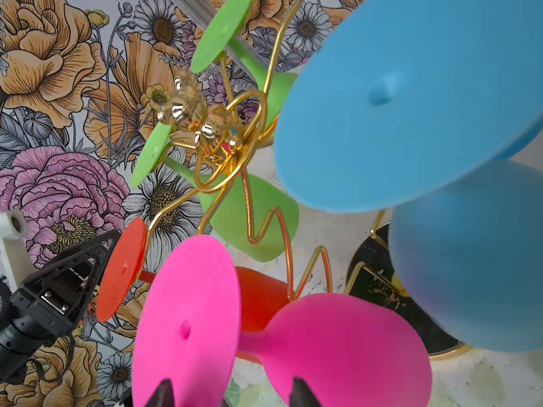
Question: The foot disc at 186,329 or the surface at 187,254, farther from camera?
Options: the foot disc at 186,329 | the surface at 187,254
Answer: the surface at 187,254

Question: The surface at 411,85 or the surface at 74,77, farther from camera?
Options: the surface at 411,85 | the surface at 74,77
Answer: the surface at 74,77

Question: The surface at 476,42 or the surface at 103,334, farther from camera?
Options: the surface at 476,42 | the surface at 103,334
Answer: the surface at 103,334

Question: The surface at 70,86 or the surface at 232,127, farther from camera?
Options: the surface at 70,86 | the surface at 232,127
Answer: the surface at 70,86

